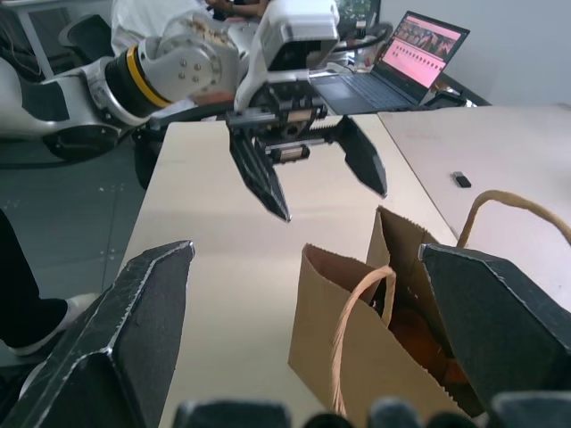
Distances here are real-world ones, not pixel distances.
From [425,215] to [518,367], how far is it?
408mm

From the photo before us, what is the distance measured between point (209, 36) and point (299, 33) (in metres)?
0.115

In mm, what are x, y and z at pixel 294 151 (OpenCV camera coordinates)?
(9, -51, 281)

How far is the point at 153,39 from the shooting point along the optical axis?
0.309m

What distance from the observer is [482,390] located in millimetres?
75

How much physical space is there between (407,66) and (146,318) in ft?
3.690

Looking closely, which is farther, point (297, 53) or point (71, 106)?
point (71, 106)

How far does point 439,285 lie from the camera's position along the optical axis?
0.093m

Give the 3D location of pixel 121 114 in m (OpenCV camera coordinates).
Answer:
(-0.155, -0.096, 0.331)

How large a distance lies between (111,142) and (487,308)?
0.362m

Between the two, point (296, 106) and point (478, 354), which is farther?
point (296, 106)

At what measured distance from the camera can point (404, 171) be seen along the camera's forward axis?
525 millimetres

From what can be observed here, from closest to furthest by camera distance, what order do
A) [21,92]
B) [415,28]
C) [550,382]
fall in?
[550,382] → [21,92] → [415,28]

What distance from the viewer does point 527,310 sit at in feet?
0.208

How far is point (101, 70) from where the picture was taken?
1.058 ft

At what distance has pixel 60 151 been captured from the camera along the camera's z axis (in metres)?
0.327

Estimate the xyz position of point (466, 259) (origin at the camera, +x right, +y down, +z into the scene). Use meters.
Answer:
(0.043, 0.011, 0.082)

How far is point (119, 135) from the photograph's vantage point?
0.354 m

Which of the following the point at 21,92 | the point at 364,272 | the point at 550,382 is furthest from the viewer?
the point at 21,92

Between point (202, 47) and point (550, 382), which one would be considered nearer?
point (550, 382)

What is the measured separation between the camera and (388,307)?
20.4 centimetres

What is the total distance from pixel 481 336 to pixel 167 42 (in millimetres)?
316
